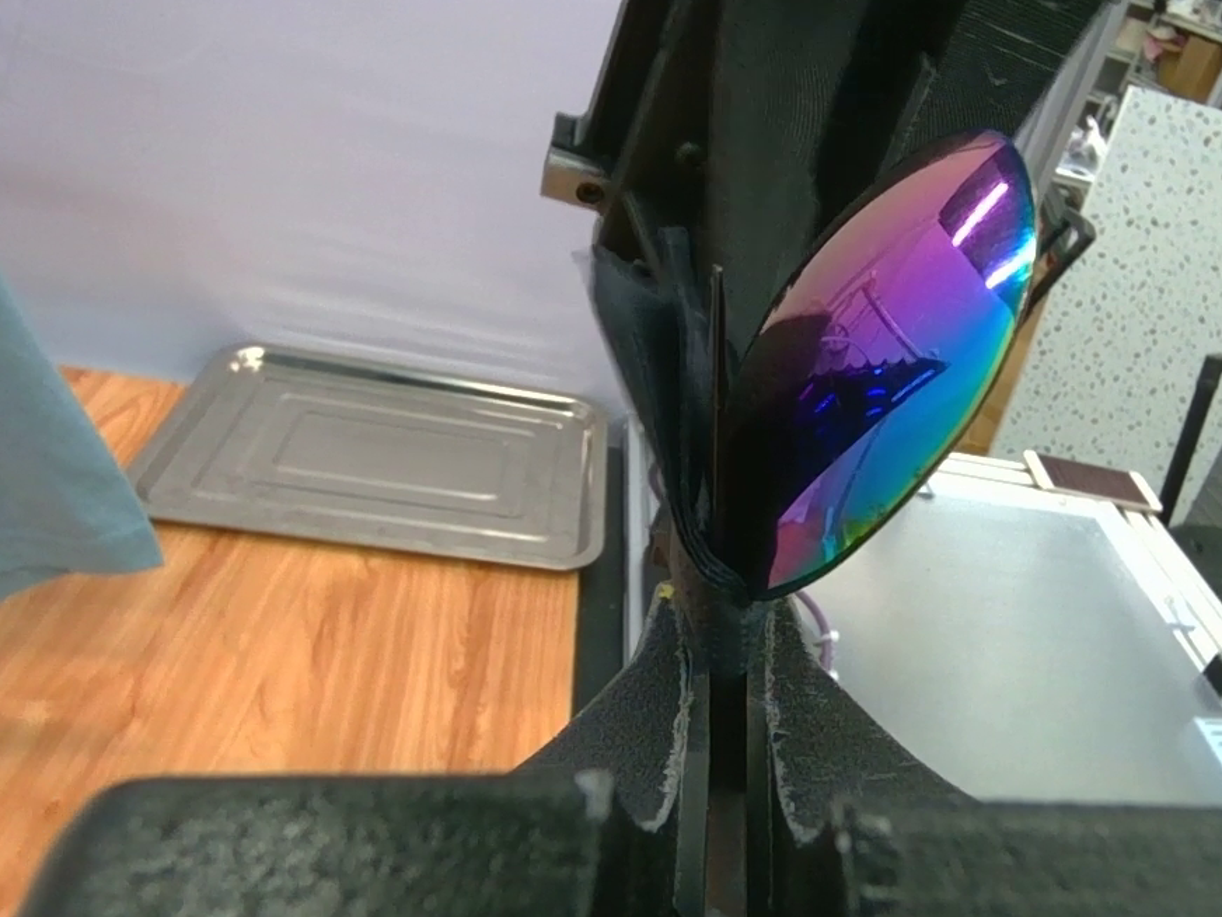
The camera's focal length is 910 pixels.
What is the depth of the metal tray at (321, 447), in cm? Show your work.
Real span ≈ 35.4 cm
Edges: (160, 426), (605, 483)
Span in the image = √((605 − 160)² + (483 − 426)²) = 449 px
Distance = focal length × real span / span in the image = 910 × 35.4 / 449 = 71.7 cm
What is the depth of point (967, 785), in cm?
62.3
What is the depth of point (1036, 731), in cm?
68.5
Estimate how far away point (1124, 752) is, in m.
0.690
